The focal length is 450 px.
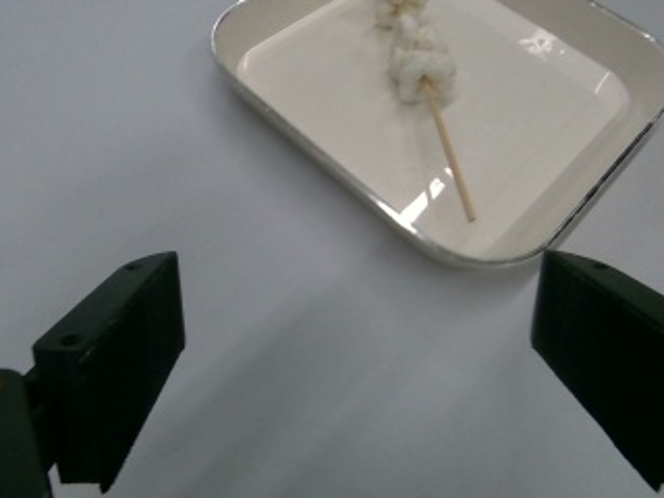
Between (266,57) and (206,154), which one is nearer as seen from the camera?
(206,154)

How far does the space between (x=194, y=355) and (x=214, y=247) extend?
37mm

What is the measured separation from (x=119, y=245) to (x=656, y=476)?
14.9cm

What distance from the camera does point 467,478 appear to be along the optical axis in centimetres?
12.8

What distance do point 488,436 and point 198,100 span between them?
161 millimetres

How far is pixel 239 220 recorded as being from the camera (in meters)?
0.16

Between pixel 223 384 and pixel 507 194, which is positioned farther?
pixel 507 194

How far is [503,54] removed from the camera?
20.8 centimetres

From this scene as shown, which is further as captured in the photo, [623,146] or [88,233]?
[623,146]

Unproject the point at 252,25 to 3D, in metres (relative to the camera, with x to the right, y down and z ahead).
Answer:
(-0.034, -0.095, 0.189)

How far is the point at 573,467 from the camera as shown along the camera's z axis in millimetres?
133

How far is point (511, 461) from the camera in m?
0.13

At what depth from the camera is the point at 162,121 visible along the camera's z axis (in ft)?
0.57

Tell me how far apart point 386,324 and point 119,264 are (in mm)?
90

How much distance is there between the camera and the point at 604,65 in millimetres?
210

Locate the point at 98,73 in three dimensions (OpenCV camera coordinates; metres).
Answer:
(-0.098, -0.073, 0.183)

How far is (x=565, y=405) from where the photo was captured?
14.1cm
